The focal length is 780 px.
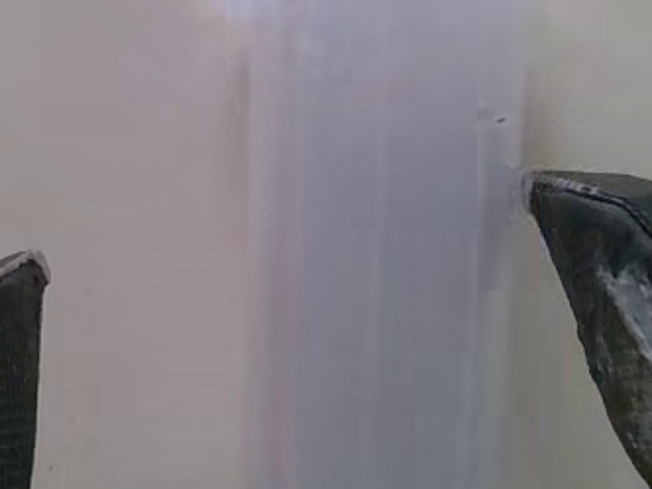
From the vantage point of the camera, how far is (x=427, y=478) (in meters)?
0.105

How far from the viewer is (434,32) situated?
9.4 cm

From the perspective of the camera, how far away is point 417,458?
104 millimetres

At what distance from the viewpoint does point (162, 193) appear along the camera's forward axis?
12.7cm

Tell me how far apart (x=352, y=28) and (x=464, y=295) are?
0.036 m

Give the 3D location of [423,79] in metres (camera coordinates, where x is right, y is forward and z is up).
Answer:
(0.011, 0.095, 0.020)

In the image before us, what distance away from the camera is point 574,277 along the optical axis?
95 millimetres

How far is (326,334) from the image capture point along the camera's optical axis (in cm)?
9.9

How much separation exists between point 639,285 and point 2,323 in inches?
2.64

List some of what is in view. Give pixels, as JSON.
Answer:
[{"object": "clear barrel", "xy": [393, 297]}]

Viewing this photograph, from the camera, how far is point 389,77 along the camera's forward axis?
0.094 meters

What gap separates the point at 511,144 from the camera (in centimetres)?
10.5

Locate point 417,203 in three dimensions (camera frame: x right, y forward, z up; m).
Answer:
(0.011, 0.097, 0.005)

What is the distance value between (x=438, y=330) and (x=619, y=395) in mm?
22

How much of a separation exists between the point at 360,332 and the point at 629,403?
0.100 ft
